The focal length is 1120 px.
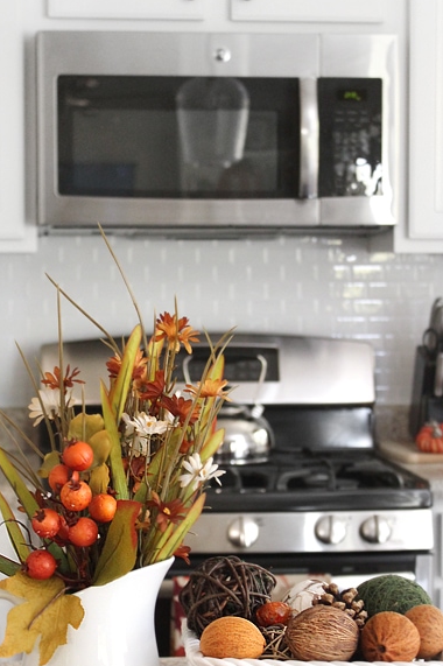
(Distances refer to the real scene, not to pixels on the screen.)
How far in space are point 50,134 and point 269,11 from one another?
0.61 meters

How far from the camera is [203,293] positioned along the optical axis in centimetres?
311

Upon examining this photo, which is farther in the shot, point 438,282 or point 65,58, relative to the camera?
point 438,282

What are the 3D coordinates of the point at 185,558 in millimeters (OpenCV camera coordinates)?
(-32, 206, 1018)

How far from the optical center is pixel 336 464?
2.72m

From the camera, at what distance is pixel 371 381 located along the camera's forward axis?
9.92 ft

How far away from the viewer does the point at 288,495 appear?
2.34m

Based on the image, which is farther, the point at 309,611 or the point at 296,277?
the point at 296,277

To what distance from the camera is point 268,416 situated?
2985mm

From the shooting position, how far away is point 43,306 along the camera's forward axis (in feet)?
10.1

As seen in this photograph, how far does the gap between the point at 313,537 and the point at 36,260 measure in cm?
118

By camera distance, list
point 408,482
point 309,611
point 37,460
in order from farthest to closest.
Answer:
point 37,460 > point 408,482 > point 309,611

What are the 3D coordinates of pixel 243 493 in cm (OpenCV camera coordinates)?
(5, 34, 234)

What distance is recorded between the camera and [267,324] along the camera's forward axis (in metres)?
3.12

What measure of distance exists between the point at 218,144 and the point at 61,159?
0.38m

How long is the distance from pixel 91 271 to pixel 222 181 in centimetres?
55

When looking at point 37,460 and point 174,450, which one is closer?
point 174,450

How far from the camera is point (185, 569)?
229cm

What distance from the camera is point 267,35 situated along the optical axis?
8.96 ft

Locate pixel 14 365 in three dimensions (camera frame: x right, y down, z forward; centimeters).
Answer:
(-57, 9, 307)

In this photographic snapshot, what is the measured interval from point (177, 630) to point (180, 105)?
4.05 ft

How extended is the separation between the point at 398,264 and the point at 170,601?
1.28m

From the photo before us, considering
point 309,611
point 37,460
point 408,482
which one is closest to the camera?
point 309,611
